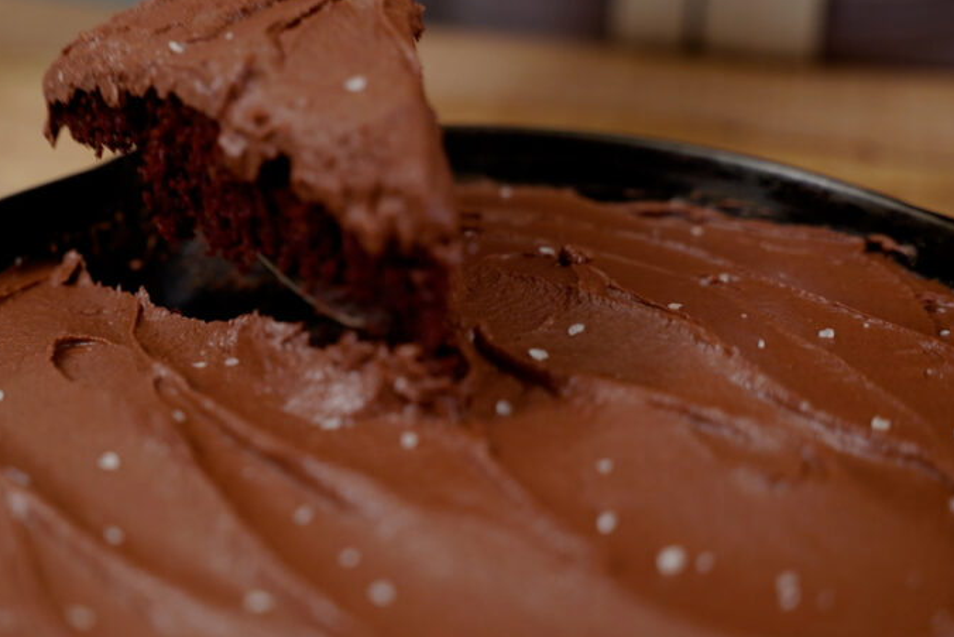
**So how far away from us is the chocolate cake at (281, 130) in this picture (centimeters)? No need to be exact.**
31 cm

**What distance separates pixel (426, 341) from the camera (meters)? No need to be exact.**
0.32 m

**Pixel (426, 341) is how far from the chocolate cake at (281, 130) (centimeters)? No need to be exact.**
5 cm

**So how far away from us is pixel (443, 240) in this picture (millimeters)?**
304 mm

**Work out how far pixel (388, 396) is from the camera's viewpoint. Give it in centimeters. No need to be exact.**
33 cm

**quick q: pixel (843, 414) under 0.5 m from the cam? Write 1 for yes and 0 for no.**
1

